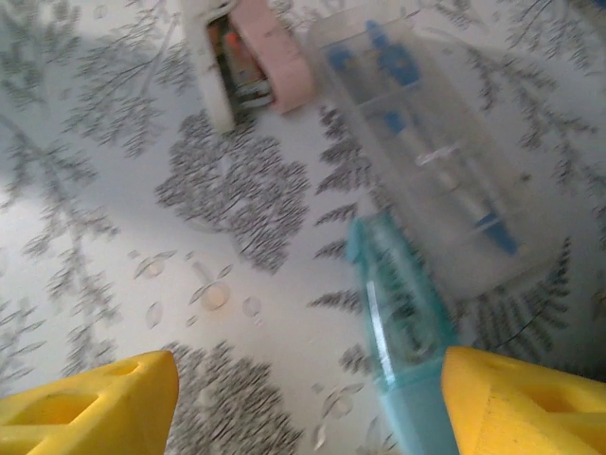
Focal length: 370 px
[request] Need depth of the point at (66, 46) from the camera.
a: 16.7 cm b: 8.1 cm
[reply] a
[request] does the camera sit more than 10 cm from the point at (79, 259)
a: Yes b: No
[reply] a
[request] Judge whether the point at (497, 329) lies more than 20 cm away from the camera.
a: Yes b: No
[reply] b
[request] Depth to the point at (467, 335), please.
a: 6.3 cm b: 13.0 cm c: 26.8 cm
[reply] b
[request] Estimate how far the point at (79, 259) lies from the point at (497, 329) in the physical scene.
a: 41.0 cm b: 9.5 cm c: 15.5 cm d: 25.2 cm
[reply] c
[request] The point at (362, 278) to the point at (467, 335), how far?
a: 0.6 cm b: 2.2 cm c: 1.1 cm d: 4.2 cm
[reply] d
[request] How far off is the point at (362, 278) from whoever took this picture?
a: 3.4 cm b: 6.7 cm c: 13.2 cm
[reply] c
